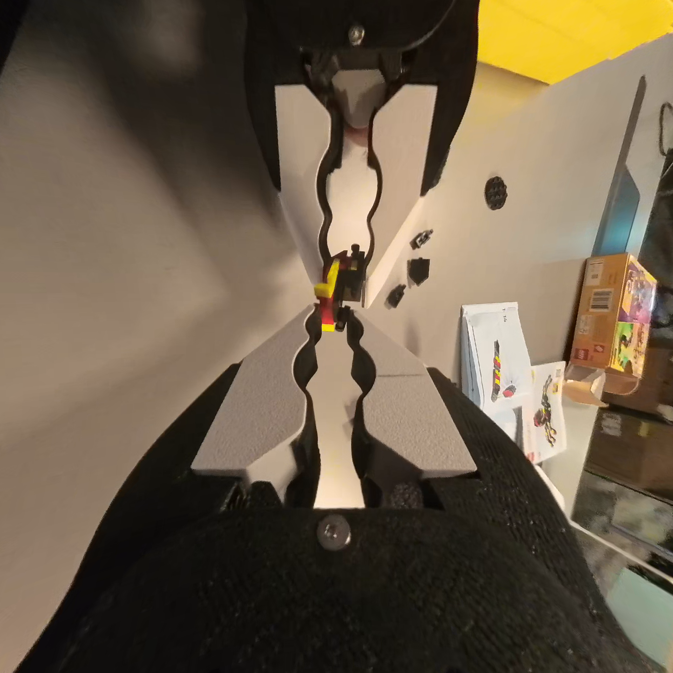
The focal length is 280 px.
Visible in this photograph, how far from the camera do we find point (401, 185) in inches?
5.11

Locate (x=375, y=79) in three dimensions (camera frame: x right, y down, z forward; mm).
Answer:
(18, -119, 131)

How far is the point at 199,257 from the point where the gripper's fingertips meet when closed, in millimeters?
90

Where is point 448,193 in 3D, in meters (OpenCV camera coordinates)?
(0.105, -0.134, 0.265)

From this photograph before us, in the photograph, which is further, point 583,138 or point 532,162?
point 583,138

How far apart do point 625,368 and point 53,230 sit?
0.62 m

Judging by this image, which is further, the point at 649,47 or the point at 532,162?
the point at 649,47

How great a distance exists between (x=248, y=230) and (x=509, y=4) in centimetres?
24.1

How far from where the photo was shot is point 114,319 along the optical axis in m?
0.15

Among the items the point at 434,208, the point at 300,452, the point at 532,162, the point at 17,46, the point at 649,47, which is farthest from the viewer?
the point at 649,47

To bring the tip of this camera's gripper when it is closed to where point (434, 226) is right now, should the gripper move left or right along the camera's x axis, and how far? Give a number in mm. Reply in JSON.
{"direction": "right", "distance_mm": 91}

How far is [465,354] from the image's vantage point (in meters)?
0.29

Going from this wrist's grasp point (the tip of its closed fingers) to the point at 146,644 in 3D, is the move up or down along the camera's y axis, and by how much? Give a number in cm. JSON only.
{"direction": "down", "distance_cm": 5.6}

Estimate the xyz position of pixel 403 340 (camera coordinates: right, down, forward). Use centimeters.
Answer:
(6.2, 0.3, 25.7)

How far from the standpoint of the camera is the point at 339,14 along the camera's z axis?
0.10 metres

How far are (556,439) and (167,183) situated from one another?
52.7cm

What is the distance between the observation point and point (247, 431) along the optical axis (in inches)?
2.89

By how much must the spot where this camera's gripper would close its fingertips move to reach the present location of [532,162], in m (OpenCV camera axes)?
(0.227, -0.187, 0.172)

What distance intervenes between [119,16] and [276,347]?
0.19 meters

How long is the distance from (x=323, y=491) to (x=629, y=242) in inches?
25.43

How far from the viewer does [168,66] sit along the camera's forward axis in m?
0.15

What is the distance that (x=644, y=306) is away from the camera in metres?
0.42

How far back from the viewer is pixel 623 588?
3005 millimetres

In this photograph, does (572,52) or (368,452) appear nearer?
(368,452)

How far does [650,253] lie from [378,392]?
404.2 cm

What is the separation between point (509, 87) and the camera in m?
0.29

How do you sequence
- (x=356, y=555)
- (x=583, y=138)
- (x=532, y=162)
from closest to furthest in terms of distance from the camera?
(x=356, y=555)
(x=532, y=162)
(x=583, y=138)
